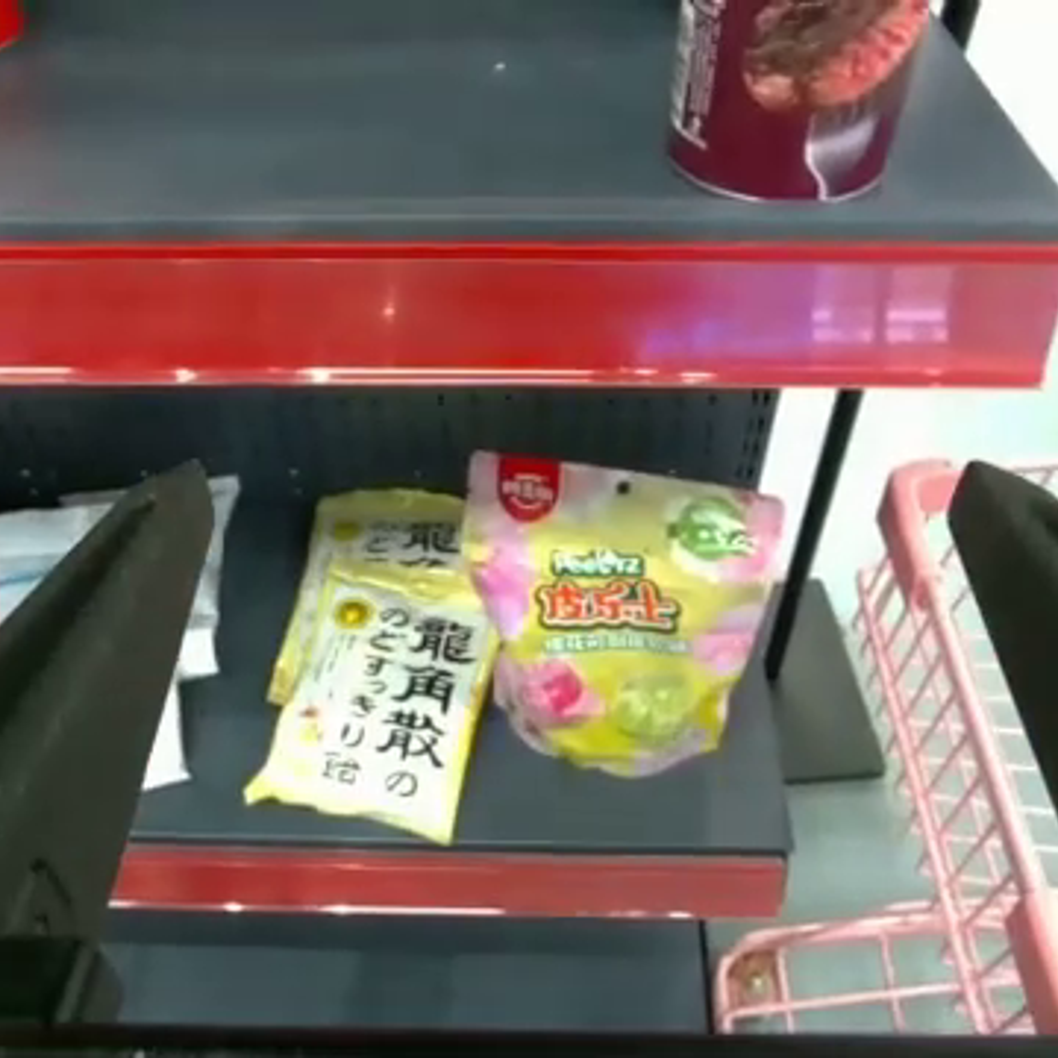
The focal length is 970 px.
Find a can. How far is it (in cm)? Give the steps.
Position in the image: (789, 63)
Edges: (671, 99), (903, 99)
Size in the image = 903 − 671 = 232 px
Physical size ≈ 6.3 cm
Distance = focal length × physical size / size in the image = 970 × 6.3 / 232 = 26.3 cm
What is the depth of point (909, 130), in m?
0.306
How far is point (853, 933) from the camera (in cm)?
92.3
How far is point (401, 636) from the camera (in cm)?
66.1
